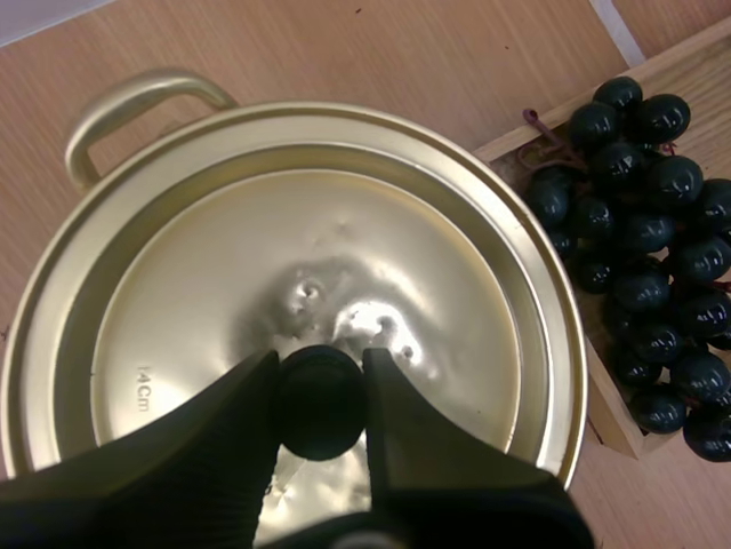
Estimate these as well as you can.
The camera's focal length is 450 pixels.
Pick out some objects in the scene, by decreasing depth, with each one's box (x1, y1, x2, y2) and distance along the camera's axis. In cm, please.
wooden tray: [474, 18, 731, 459]; 24.3 cm
dark grape bunch: [524, 77, 731, 462]; 18.1 cm
gold metal pot: [0, 71, 586, 541]; 14.1 cm

